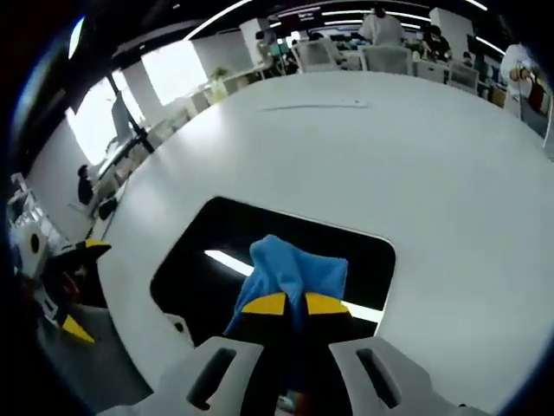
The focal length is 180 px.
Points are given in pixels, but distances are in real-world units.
Please give distance of pixel 295,296 from pixel 282,205. Don't use digits. eleven centimetres
Give me the depth of the blue cloth near 295,276. Don't use digits. eleven centimetres
how far behind pixel 282,205, depth-wise, is pixel 225,95? Don't use digits. two hundred eighty centimetres
Is the separation between pixel 394,225 and the camera under 7.1 centimetres? no
How much distance lies between pixel 370,206 and the blue cloth near 295,276, point to point? Don't use digits. eleven centimetres
